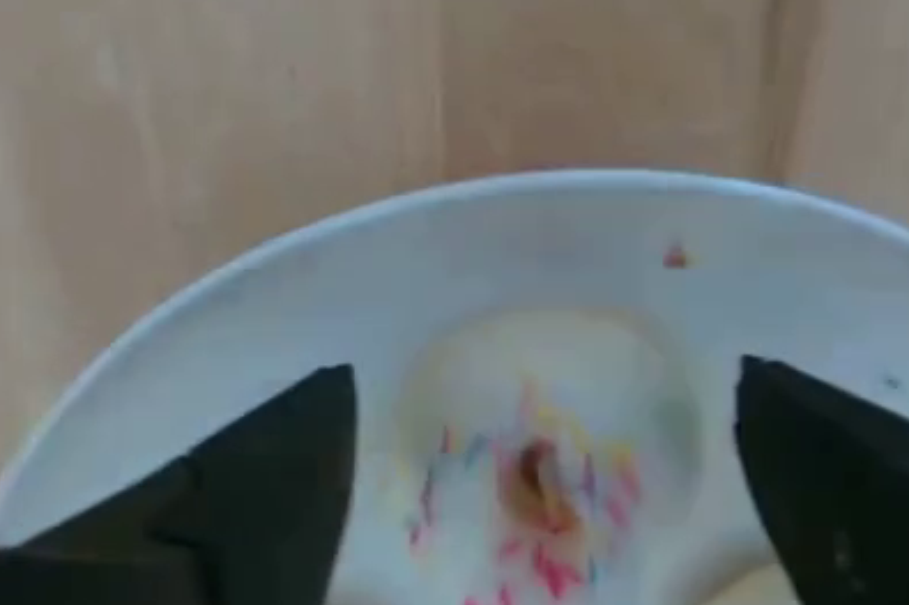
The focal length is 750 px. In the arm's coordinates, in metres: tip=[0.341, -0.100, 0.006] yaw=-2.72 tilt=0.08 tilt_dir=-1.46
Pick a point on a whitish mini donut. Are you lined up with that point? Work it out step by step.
Whitish mini donut: at (532, 495)
Spot straight below the gripper: (535, 358)
Offset right in the picture ≈ 0.000 m
Offset up in the picture ≈ -0.026 m
Picture right, in the arm's axes = (cos(yaw), sin(yaw)) = (cos(-2.72), sin(-2.72)) = (-0.912, -0.409)
Picture up, in the arm's axes = (-sin(yaw), cos(yaw)) = (0.409, -0.912)
Move = offset right · picture right + offset up · picture up = 0.000 · (-0.912, -0.409) + (-0.026) · (0.409, -0.912) = (-0.011, 0.024) m
Goal = tip + move = (0.341, -0.100) + (-0.011, 0.024) = (0.330, -0.076) m
Distance to move = √((-0.011)² + 0.024²) = 0.026 m
Lined up (within 0.02 m)? 0.026 ≥ 0.02, so no
